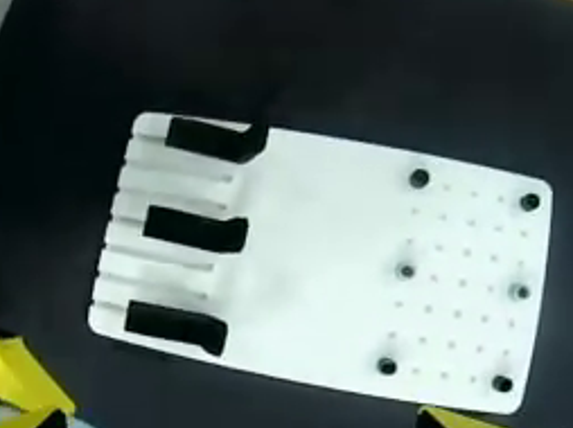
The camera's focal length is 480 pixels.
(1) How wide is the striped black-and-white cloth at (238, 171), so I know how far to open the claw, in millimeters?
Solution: Striped black-and-white cloth not found
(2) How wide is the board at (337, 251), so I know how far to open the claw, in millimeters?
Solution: 159
